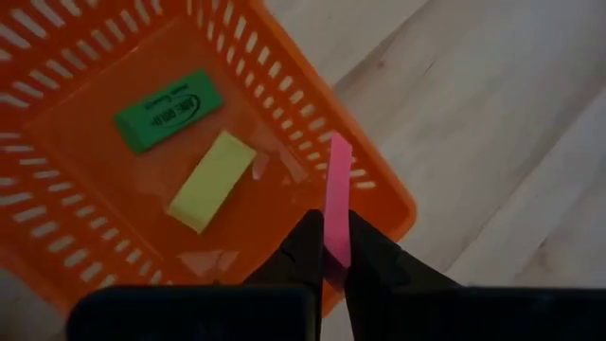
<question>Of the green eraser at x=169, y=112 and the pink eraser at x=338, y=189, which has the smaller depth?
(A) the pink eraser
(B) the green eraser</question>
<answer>(A) the pink eraser</answer>
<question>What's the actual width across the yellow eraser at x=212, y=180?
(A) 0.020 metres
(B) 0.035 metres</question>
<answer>(A) 0.020 metres</answer>
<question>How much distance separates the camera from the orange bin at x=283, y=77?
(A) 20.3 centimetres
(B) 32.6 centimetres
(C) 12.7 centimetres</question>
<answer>(C) 12.7 centimetres</answer>
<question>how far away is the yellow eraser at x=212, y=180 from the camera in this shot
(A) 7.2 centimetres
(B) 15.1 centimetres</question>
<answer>(B) 15.1 centimetres</answer>
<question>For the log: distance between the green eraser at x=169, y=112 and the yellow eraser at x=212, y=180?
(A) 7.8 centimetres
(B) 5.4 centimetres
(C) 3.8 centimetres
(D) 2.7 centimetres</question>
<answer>(C) 3.8 centimetres</answer>
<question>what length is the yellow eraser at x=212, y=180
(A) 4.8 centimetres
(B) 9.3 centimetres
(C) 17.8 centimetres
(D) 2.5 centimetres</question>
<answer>(A) 4.8 centimetres</answer>
